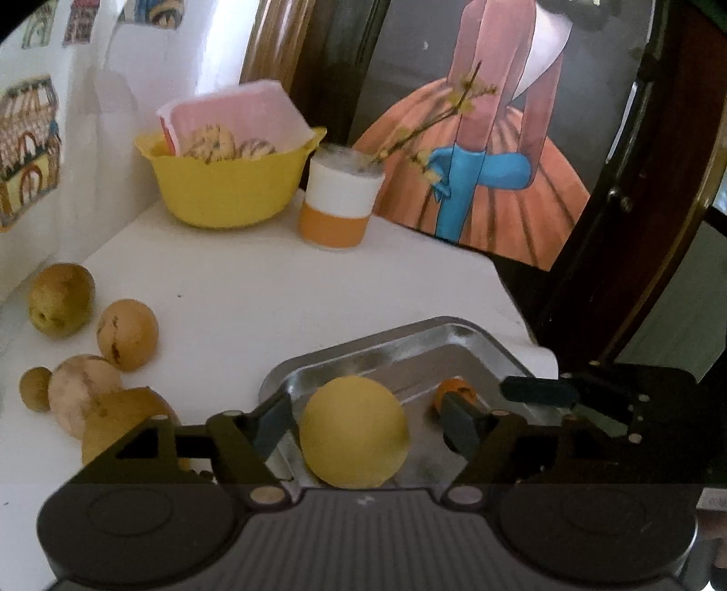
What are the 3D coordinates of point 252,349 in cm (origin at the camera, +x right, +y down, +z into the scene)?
(-8.1, 2.4, 23.1)

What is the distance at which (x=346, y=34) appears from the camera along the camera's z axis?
47.8 cm

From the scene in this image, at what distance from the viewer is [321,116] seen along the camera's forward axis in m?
0.586

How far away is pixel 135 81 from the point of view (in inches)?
8.79

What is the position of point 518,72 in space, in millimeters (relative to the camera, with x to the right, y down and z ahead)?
(313, -500, 506)

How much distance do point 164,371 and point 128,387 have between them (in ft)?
0.092

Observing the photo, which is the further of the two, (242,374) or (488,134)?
(488,134)

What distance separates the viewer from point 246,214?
1.070 ft

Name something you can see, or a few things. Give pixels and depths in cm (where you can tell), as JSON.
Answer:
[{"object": "white-and-orange cup", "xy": [338, 204], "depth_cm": 33.5}, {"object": "orange", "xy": [454, 388]}, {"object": "metal tray", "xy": [454, 336], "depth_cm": 28.8}, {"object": "yellow bowl", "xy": [226, 181], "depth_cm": 27.7}, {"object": "large yellow round fruit", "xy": [355, 431], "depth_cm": 14.7}]

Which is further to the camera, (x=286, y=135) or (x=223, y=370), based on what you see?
(x=286, y=135)

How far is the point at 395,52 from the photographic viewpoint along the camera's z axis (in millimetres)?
500

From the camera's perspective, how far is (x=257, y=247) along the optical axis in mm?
336

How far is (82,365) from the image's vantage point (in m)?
0.128

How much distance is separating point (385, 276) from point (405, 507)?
1.036ft

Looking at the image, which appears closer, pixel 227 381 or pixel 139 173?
pixel 227 381

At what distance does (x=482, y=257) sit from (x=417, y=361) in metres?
0.296

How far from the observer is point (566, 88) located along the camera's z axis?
20.16 inches

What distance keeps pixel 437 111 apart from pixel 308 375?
0.602 meters
